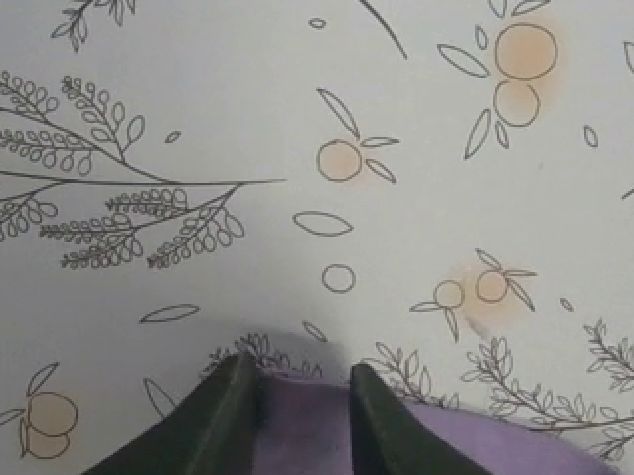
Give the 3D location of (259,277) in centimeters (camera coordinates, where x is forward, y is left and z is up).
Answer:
(15.0, 1.1, -0.8)

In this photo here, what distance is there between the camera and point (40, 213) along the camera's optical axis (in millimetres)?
142

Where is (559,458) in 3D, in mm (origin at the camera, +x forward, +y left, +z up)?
(164, -52, -47)

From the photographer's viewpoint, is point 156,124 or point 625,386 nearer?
point 156,124

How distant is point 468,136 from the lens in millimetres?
154

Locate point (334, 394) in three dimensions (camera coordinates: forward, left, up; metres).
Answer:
(0.155, -0.004, -0.031)

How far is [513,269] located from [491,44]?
1.74 inches

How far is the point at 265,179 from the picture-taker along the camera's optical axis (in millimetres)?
148

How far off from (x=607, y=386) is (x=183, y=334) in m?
0.09

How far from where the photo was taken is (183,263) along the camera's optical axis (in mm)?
147

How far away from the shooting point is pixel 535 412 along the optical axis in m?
0.16

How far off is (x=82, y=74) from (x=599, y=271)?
0.356 ft

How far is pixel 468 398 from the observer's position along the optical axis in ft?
0.52

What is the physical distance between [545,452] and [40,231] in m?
0.11

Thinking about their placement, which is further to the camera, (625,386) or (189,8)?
(625,386)

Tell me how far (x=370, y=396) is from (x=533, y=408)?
0.06m

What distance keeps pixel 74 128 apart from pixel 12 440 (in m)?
0.06

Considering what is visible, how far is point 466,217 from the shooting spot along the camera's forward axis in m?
0.15

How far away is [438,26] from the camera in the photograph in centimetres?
15.0

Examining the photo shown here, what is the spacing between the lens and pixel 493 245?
157mm
